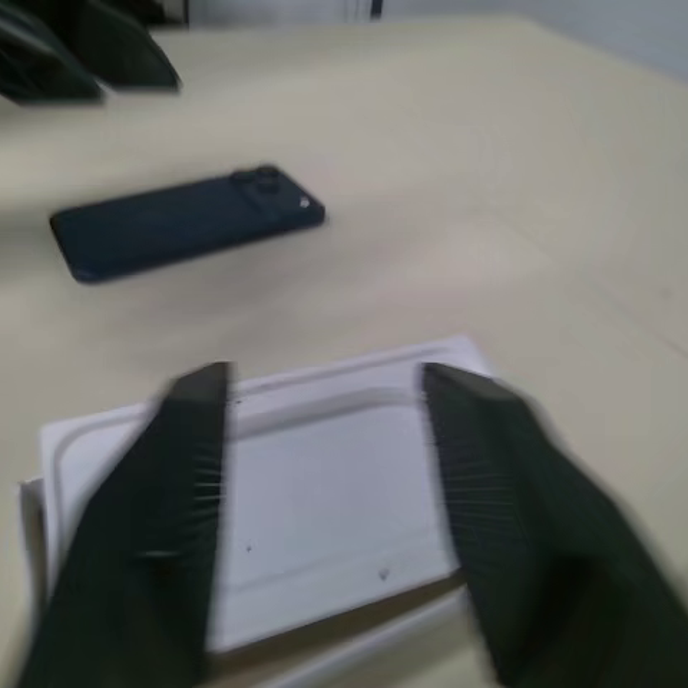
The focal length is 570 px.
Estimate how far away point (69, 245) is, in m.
0.312
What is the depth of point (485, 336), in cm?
25.5
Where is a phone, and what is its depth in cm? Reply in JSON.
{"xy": [158, 230], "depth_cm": 32.4}
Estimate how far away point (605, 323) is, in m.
0.263
